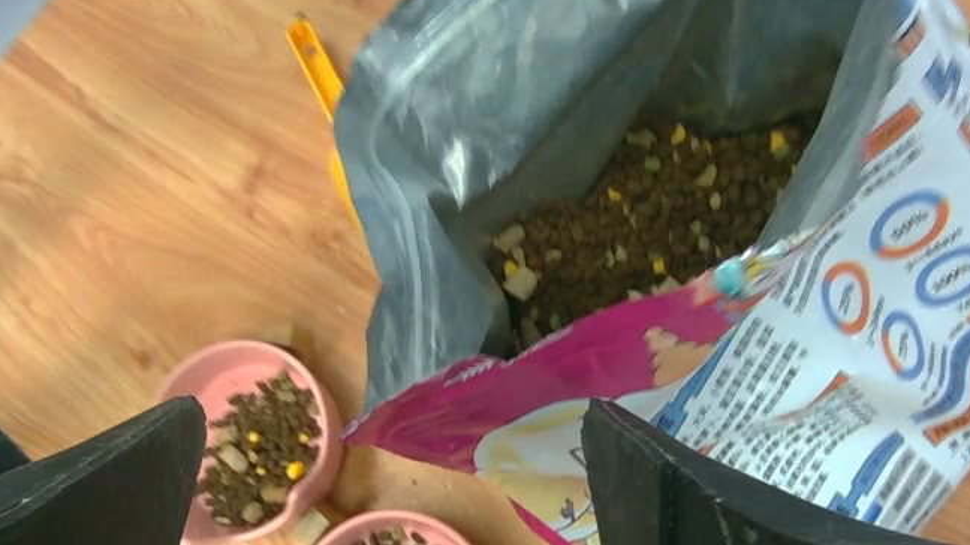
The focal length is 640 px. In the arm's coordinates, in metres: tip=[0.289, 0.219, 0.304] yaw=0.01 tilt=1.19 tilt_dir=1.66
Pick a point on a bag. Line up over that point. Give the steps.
Bag: pixel (825, 378)
Spot straight below the gripper: (492, 493)
Error right in the image ≈ 0.143 m
Error up in the image ≈ 0.031 m
Image right, in the arm's axes = (cos(yaw), sin(yaw)) = (cos(0.01), sin(0.01)) = (1.000, 0.010)
Image up, in the arm's axes = (-sin(yaw), cos(yaw)) = (-0.010, 1.000)
Move = error right × image right + error up × image up = 0.143 × (1.000, 0.010) + 0.031 × (-0.010, 1.000) = (0.143, 0.032) m
Goal = tip + move = (0.289, 0.219) + (0.143, 0.032) = (0.432, 0.251) m
Length of the move = √(0.143² + 0.032²) = 0.147 m
Lined up before the move (within 0.02 m)? 0.147 ≥ 0.02, so no
